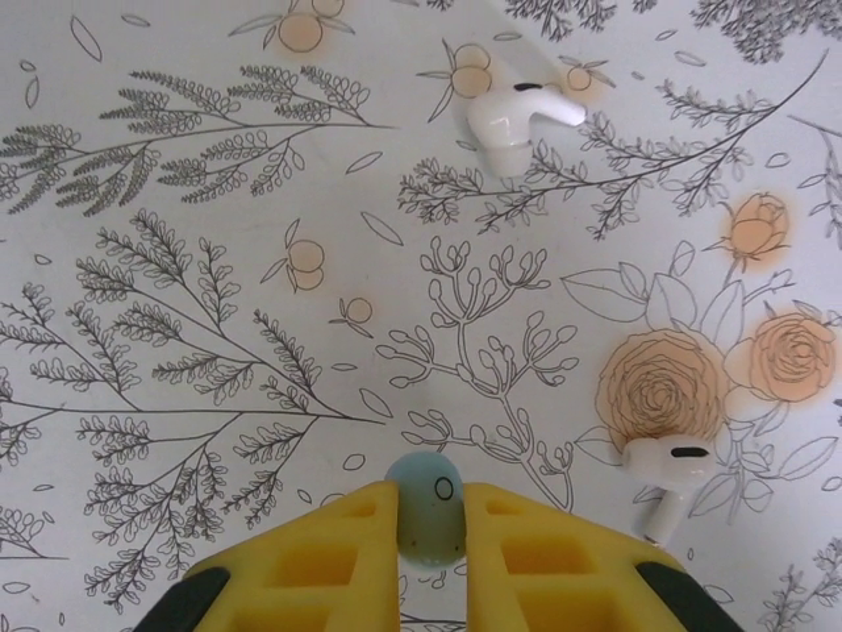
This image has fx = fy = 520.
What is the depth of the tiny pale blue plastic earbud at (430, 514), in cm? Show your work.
Actual size ~ 2.1 cm
Opposite edges: (417, 451), (441, 566)
Size in pixels = sqrt((441 - 417)**2 + (566 - 451)**2) = 117 px
Depth = focal length * actual size / size in pixels = 520 * 2.1 / 117 = 9.3 cm
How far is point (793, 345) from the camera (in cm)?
15.0
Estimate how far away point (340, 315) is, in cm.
14.0
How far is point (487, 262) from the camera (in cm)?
14.3
